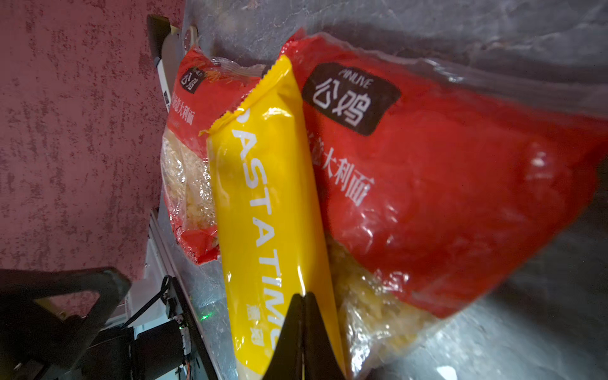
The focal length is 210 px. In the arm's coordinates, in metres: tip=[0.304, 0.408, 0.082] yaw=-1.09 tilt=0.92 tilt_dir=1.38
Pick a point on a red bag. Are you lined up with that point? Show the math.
Red bag: at (214, 85)
Where the gripper would land, going straight down: (368, 270)
Error right in the image ≈ -0.124 m
Error up in the image ≈ 0.143 m
Image right, in the arm's axes = (cos(yaw), sin(yaw)) = (cos(-1.09), sin(-1.09)) = (0.462, -0.887)
Image up, in the arm's axes = (-sin(yaw), cos(yaw)) = (0.887, 0.462)
Move = error right · image right + error up · image up = -0.124 · (0.462, -0.887) + 0.143 · (0.887, 0.462) = (0.070, 0.176) m
Target = tip + move = (0.304, 0.408) + (0.070, 0.176) = (0.374, 0.584) m
Distance to move = √(0.070² + 0.176²) = 0.189 m
Lined up (within 0.02 m)? 0.189 ≥ 0.02, so no
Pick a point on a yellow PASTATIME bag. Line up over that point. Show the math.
Yellow PASTATIME bag: at (275, 264)
Where the gripper would land, going straight down: (368, 270)
Error right in the image ≈ -0.015 m
Error up in the image ≈ 0.014 m
Image right, in the arm's axes = (cos(yaw), sin(yaw)) = (cos(-1.09), sin(-1.09)) = (0.462, -0.887)
Image up, in the arm's axes = (-sin(yaw), cos(yaw)) = (0.887, 0.462)
Move = error right · image right + error up · image up = -0.015 · (0.462, -0.887) + 0.014 · (0.887, 0.462) = (0.005, 0.020) m
Target = tip + move = (0.304, 0.408) + (0.005, 0.020) = (0.309, 0.428) m
Distance to move = √(0.005² + 0.020²) = 0.021 m
Lined up already (within 0.02 m)? 0.021 ≥ 0.02, so no
